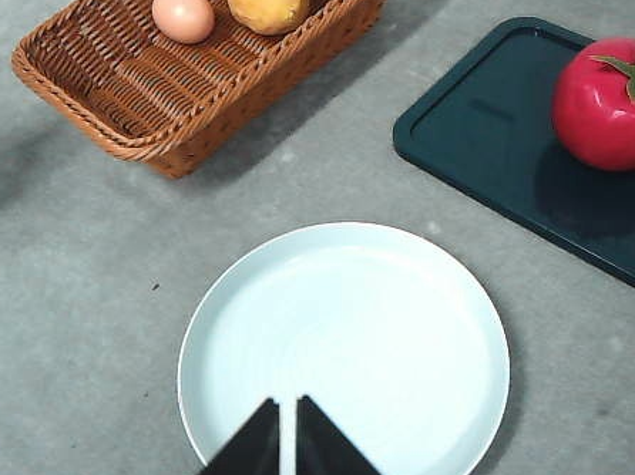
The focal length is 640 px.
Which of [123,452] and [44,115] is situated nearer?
[123,452]

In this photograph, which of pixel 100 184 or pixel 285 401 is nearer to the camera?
pixel 285 401

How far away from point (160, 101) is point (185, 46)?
6.7 cm

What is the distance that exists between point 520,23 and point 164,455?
1.323 feet

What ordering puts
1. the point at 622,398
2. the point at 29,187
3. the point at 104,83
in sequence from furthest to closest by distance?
the point at 104,83 → the point at 29,187 → the point at 622,398

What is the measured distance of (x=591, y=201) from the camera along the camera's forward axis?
0.41 meters

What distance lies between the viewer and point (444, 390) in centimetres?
35.5

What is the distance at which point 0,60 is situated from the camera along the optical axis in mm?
600

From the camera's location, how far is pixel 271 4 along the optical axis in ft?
1.62

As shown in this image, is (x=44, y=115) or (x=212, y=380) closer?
(x=212, y=380)

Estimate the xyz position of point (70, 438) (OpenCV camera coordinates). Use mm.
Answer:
(-147, 120, 373)

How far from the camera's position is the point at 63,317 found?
423 mm

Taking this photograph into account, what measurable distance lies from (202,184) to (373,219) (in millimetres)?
132

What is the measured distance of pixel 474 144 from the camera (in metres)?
0.45

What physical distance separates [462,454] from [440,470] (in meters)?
0.01

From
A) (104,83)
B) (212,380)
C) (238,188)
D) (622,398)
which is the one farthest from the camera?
(104,83)

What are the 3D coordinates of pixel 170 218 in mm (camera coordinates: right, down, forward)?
(-106, -14, 459)

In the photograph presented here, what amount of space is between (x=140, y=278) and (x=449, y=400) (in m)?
0.22

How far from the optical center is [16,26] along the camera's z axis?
0.63 m

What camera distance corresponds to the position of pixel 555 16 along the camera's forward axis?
515 mm

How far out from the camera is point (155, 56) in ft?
1.81

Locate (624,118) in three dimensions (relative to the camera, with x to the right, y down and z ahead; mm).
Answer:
(172, -67, 375)

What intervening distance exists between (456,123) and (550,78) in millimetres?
76
